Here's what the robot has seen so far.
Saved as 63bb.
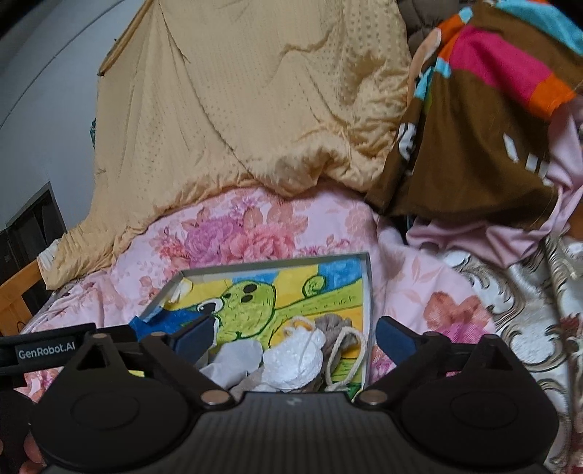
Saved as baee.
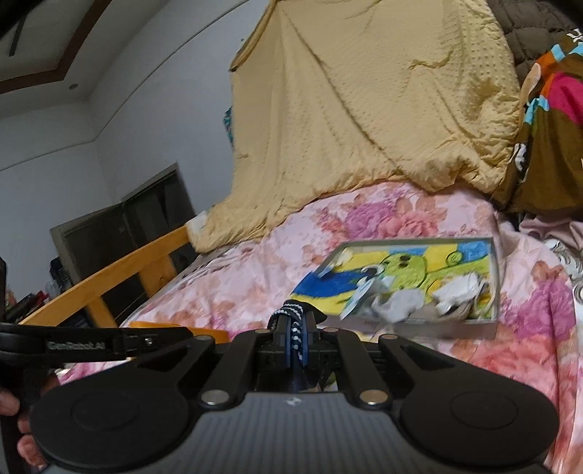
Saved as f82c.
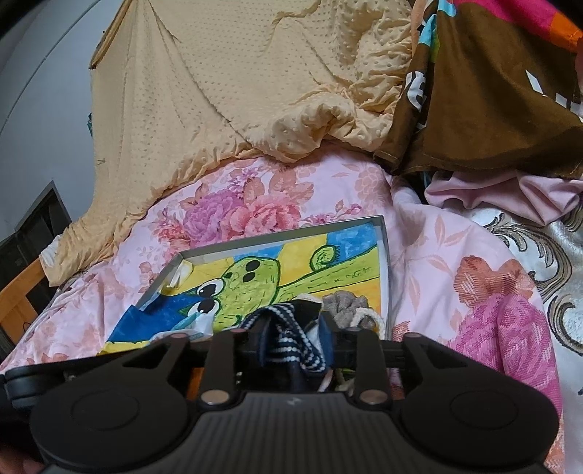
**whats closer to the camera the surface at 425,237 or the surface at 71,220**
The surface at 425,237.

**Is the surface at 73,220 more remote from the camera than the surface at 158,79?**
Yes.

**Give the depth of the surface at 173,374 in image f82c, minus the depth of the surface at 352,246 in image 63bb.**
-38.4 centimetres.

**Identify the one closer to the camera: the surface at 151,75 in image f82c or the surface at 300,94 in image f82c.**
The surface at 300,94 in image f82c.

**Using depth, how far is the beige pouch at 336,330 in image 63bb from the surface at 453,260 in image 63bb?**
Approx. 16.3 centimetres.

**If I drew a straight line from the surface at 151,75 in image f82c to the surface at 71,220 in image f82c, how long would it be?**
Approx. 109.8 centimetres.

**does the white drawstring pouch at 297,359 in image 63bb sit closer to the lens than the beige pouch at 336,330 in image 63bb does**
Yes.

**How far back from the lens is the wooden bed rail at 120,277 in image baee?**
Approx. 62.4 centimetres.

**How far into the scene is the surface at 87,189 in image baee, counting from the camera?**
Approx. 188.4 centimetres.

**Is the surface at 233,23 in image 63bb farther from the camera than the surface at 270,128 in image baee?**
No.

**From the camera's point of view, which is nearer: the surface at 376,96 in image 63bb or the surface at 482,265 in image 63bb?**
The surface at 482,265 in image 63bb.

